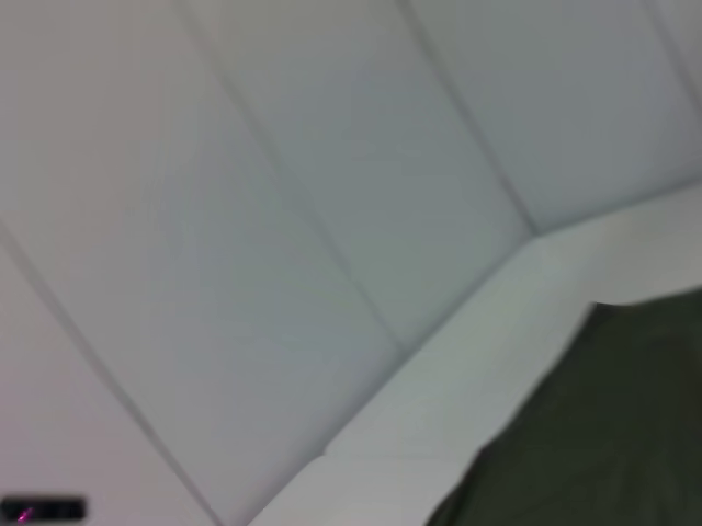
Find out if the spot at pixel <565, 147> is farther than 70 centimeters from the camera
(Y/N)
Y
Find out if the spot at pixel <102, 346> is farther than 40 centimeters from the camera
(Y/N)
Y
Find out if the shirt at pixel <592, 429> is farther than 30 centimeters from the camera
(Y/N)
Y
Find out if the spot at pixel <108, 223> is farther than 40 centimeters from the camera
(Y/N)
Y
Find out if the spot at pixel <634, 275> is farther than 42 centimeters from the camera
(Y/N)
Y
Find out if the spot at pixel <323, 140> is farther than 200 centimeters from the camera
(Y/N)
N
